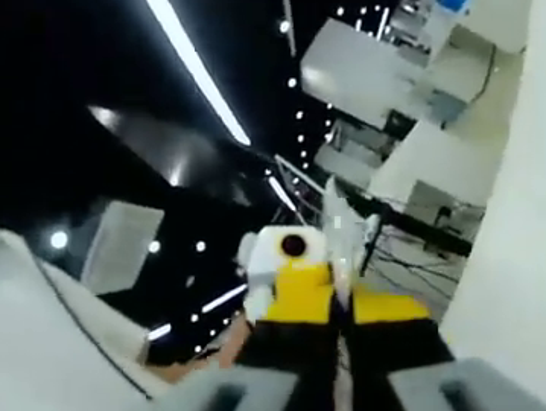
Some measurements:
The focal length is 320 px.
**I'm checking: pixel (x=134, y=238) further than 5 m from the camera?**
no

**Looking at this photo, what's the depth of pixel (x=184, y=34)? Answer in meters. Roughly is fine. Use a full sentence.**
Pixel (x=184, y=34) appears at a camera distance of 2.02 m.

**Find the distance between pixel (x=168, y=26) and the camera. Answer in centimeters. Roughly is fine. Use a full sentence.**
The depth of pixel (x=168, y=26) is 183 cm.

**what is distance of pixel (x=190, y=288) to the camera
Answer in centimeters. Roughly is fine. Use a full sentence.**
The camera is separated from pixel (x=190, y=288) by 524 cm.

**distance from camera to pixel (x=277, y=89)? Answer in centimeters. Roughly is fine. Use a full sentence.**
The z-distance from the camera to pixel (x=277, y=89) is 465 cm.

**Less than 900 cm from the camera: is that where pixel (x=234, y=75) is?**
yes

